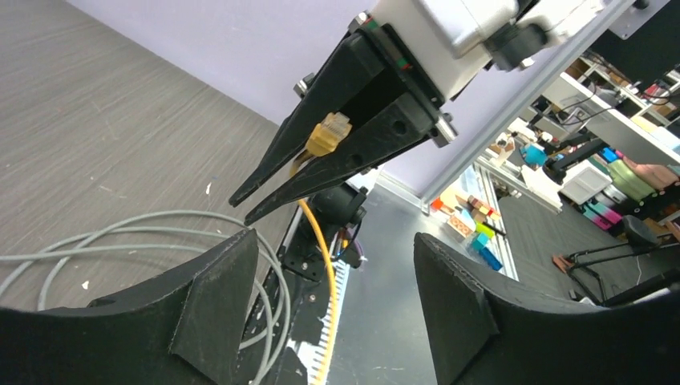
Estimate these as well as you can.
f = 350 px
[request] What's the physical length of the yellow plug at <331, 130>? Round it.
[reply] close to 3 cm
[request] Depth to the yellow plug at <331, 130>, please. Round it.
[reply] 17 cm from the camera.
